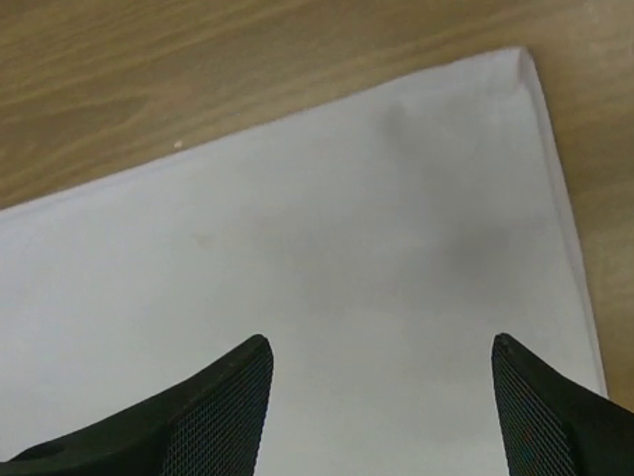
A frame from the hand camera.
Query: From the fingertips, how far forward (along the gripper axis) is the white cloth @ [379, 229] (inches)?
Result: 2.7 in
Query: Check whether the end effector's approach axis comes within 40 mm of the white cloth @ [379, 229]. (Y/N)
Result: Y
